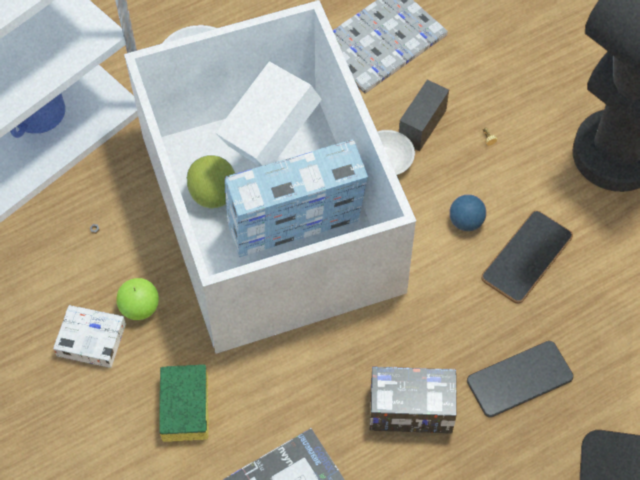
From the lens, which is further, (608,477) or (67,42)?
(67,42)

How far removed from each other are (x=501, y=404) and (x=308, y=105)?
0.509 m

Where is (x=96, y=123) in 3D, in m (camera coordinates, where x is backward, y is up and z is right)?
(-2.086, 0.186, -0.357)

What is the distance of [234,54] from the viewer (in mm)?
1969

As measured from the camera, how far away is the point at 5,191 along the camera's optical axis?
2026 mm

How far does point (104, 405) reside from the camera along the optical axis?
1873mm

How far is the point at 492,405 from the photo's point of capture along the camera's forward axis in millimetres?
1861

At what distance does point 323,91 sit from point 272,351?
43.1 cm

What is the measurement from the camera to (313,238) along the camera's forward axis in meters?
1.999

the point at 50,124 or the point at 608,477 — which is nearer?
the point at 608,477

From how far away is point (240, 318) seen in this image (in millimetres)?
1838

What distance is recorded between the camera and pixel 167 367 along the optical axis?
1862mm

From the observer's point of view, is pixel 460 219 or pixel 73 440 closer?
pixel 73 440

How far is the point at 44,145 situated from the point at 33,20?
0.693 feet

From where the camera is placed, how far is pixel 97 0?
7.309 feet

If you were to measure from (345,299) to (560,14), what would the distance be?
2.201 feet

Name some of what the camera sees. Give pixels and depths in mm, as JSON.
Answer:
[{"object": "sponge", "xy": [183, 403], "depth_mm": 1835}]

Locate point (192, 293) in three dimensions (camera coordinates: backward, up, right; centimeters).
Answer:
(-195.8, -8.0, -19.1)
